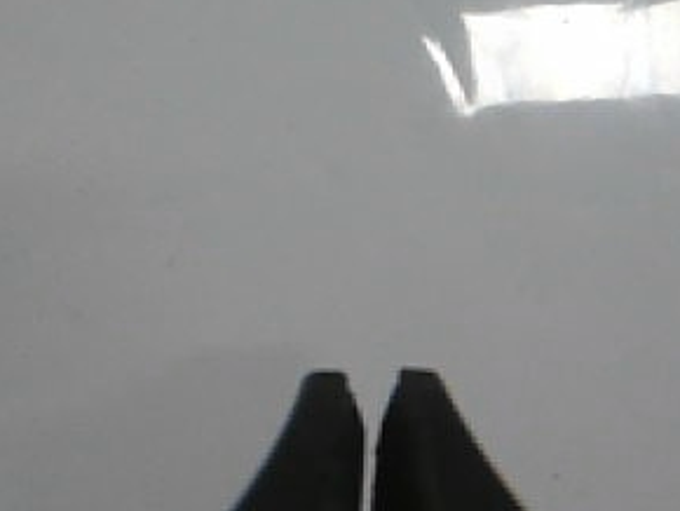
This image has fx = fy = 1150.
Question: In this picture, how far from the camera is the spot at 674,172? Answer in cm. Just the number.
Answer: 16.6

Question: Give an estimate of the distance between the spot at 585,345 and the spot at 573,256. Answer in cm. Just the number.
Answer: 1.2

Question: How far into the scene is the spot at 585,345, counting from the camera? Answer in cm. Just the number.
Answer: 16.1

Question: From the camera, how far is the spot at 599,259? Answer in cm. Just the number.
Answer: 16.3

